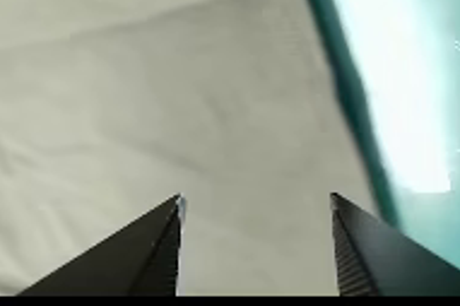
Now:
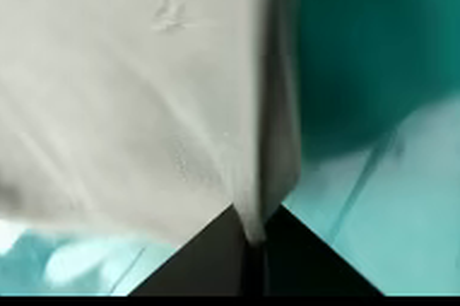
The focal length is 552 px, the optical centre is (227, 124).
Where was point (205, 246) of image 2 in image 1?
on the gripper
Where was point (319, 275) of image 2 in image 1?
on the gripper
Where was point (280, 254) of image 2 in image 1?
on the gripper
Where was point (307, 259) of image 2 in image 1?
on the gripper
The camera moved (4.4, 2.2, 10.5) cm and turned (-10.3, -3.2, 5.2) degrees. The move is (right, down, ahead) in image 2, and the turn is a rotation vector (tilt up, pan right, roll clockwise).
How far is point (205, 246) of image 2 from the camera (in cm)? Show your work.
Same point in image 1: it moves with the camera, so can't triangulate
Depth by eye ≈ 12.5 cm
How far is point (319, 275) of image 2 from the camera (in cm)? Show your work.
Same point in image 1: it moves with the camera, so can't triangulate
Depth by eye ≈ 11.1 cm
